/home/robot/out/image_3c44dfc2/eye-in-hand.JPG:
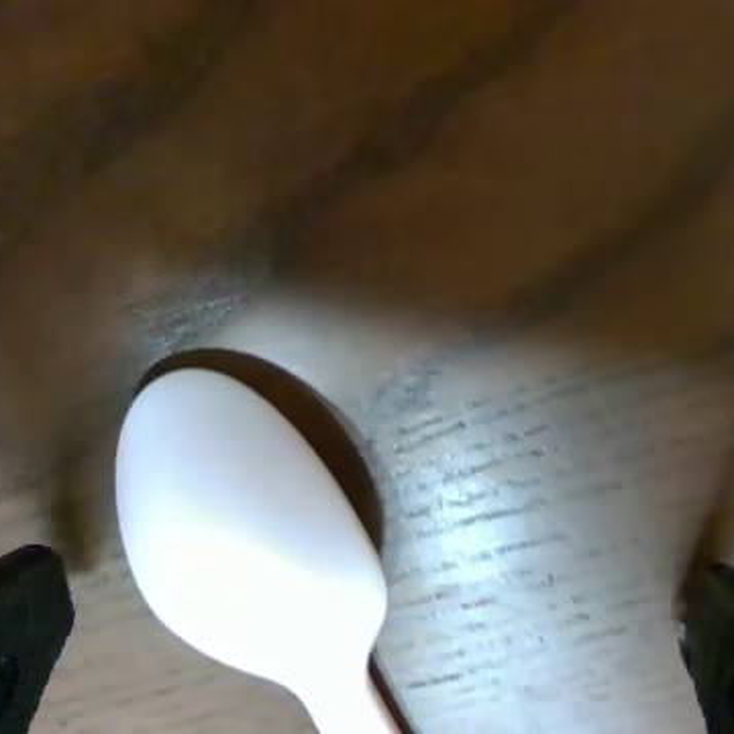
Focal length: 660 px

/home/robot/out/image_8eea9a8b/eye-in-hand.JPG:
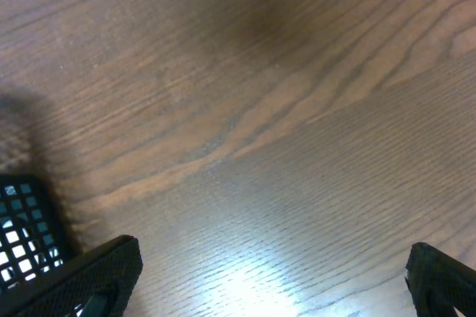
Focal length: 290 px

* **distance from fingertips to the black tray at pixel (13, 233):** 242 mm
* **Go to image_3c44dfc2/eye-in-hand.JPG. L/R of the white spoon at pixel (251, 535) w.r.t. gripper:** left
